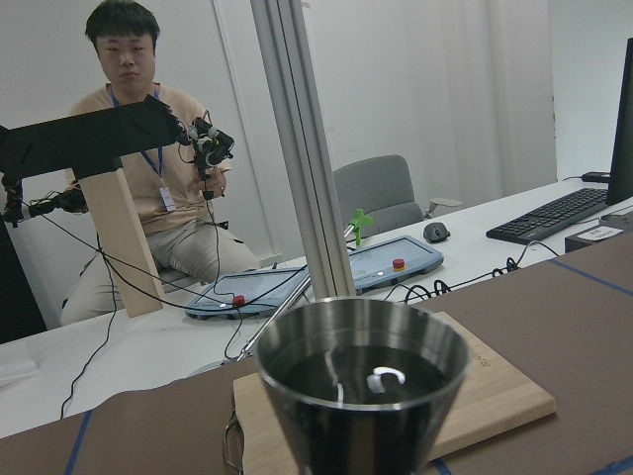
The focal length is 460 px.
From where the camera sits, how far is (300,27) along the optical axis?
0.603 meters

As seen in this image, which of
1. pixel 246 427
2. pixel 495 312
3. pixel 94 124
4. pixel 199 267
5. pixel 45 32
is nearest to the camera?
pixel 246 427

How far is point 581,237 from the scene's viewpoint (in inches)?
38.09

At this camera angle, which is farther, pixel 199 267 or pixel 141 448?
pixel 199 267

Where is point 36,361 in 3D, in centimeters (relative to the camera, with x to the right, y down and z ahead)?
(-69.3, 30.0, 113.0)

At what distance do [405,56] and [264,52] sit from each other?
7.648 ft

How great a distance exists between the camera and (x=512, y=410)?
1.569 ft

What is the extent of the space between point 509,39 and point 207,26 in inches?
60.68

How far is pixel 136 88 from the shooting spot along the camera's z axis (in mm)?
1619

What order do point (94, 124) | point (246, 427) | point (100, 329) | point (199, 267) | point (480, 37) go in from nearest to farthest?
1. point (246, 427)
2. point (94, 124)
3. point (100, 329)
4. point (199, 267)
5. point (480, 37)

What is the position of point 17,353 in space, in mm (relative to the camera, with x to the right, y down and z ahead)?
(-728, 276, 1113)

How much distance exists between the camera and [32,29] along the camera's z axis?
214.4 centimetres

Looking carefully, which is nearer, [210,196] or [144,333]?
[144,333]

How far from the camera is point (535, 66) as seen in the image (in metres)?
2.234

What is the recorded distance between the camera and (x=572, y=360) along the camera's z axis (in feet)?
1.825

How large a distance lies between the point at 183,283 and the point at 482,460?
1.322 meters

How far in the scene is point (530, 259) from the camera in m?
1.073

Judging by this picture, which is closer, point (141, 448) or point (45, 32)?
point (141, 448)

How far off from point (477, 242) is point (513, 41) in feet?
5.131

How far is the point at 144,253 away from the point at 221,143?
14.36 inches

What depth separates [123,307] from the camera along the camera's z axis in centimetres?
142.6

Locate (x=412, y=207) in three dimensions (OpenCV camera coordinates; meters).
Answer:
(0.464, -0.159, 2.226)

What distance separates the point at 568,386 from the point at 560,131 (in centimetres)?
208.5
